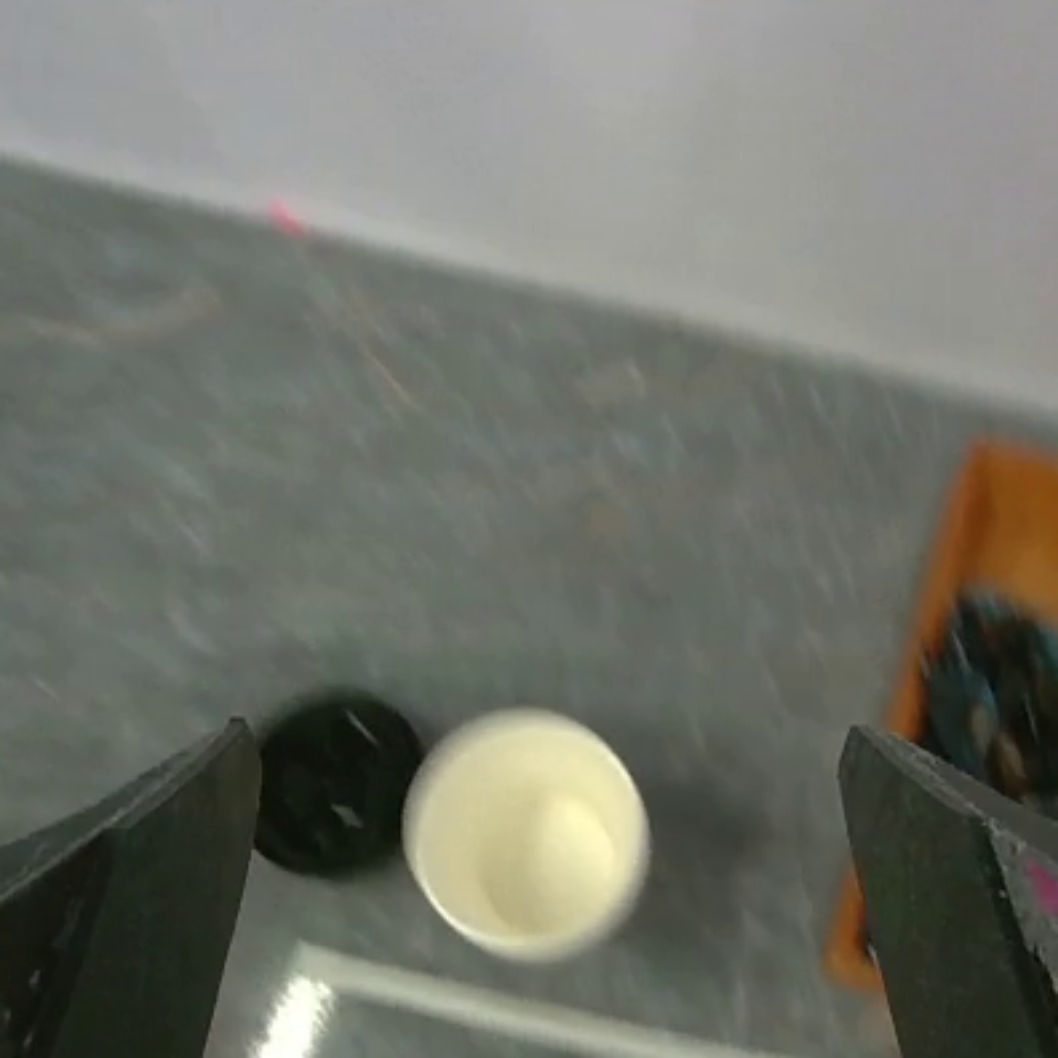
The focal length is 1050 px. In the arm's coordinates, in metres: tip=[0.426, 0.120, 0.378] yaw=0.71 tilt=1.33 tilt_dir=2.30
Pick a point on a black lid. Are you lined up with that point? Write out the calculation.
Black lid: pixel (343, 752)
Spot straight below the gripper: (618, 1010)
Gap right in the picture ≈ -0.129 m
Gap up in the picture ≈ 0.118 m
Picture right, in the arm's axes = (cos(yaw), sin(yaw)) = (cos(0.71), sin(0.71)) = (0.758, 0.652)
Picture up, in the arm's axes = (-sin(yaw), cos(yaw)) = (-0.652, 0.758)
Move = gap right × picture right + gap up × picture up = -0.129 × (0.758, 0.652) + 0.118 × (-0.652, 0.758) = (-0.175, 0.005) m
Target = tip + move = (0.426, 0.120) + (-0.175, 0.005) = (0.251, 0.125) m
Distance to move = √((-0.175)² + 0.005²) = 0.175 m
Lined up (within 0.02 m)? 0.175 ≥ 0.02, so no
